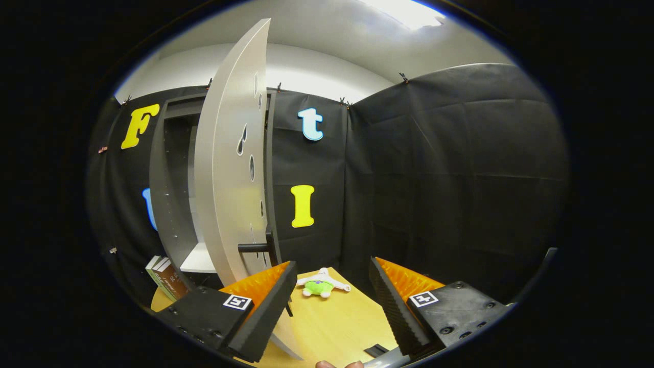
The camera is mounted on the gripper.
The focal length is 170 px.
How far is pixel (358, 186) away from pixel (397, 175)?
a) 0.48 m b) 0.79 m c) 0.29 m
c) 0.29 m
Work out how much farther pixel (350, 227) lies from the camera than pixel (382, 169) does.
a) 0.44 m b) 0.21 m
b) 0.21 m
Pixel (325, 305) vs pixel (358, 186): is the first one farther from the camera?
a) Yes b) No
b) No
checking depth order, pixel (432, 183) or pixel (397, 175) nearer the camera?
a) pixel (432, 183) b) pixel (397, 175)
a) pixel (432, 183)
Between pixel (350, 227) and pixel (432, 183), how far is it?
a) 0.61 m b) 0.29 m
a) 0.61 m
Depth reading at pixel (347, 216)?
a) 1.06 m b) 1.64 m
a) 1.06 m
Next, the distance between pixel (382, 169) and pixel (325, 305).
a) 1.22 m b) 0.85 m
b) 0.85 m
